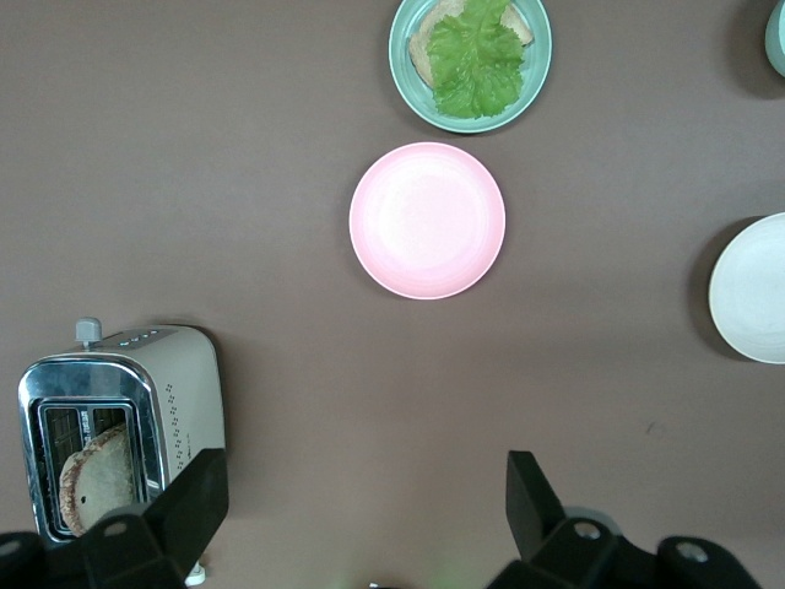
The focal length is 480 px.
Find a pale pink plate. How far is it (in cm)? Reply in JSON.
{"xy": [426, 215], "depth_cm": 63.2}
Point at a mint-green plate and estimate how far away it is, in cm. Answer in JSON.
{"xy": [421, 97], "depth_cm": 60.3}
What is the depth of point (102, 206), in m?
0.647
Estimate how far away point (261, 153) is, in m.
0.631
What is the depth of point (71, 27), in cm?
61.4
